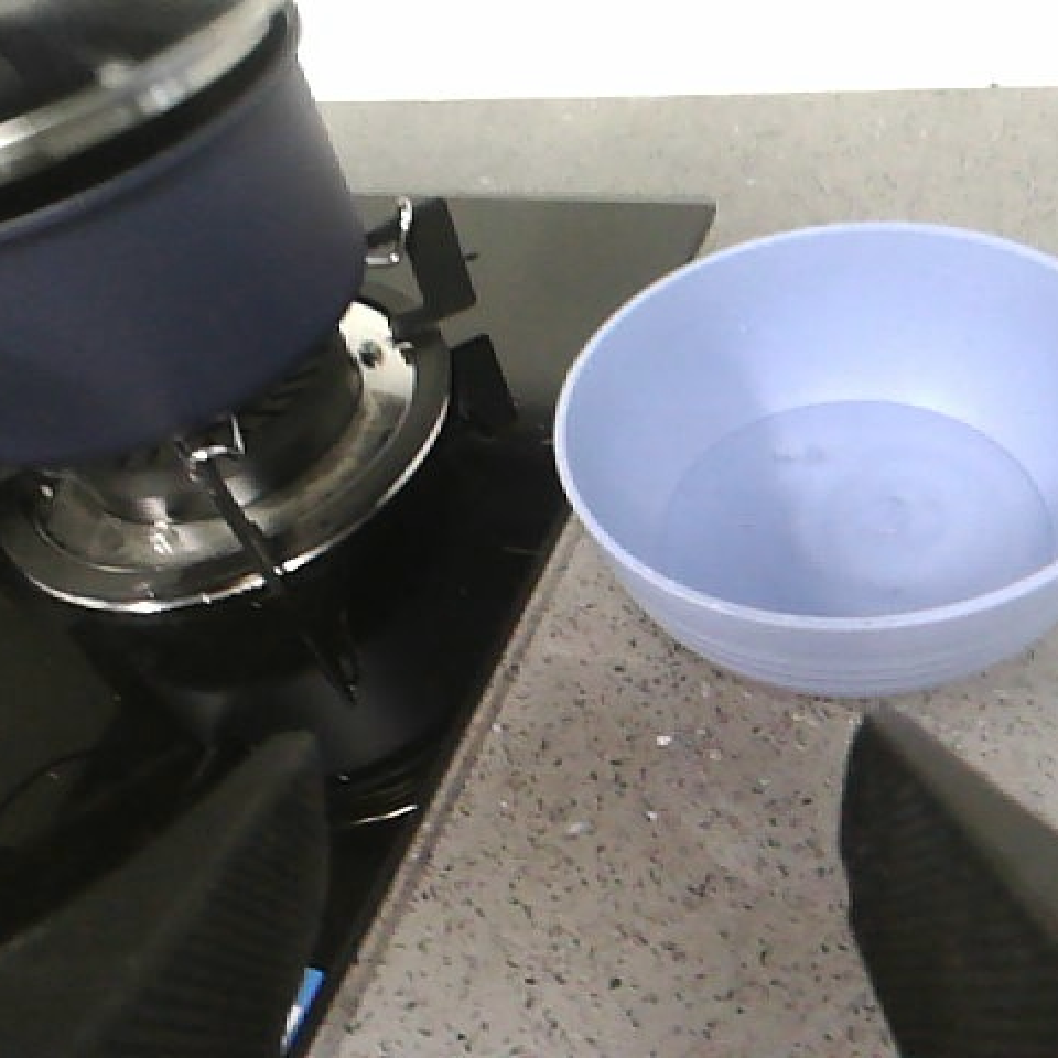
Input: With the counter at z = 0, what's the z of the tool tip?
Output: 0.154 meters.
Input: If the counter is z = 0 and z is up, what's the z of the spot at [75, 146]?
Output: 0.154 meters.
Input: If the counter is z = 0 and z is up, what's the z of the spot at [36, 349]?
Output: 0.111 meters.
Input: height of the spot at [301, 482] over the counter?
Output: 0.016 meters.
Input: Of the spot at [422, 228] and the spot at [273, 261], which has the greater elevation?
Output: The spot at [273, 261].
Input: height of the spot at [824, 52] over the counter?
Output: 0.016 meters.
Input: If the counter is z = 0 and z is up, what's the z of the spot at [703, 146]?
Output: 0.000 meters.
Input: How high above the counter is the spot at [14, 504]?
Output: 0.016 meters.
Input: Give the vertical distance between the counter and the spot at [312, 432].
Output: 0.026 meters.
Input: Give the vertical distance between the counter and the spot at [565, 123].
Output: 0.000 meters.
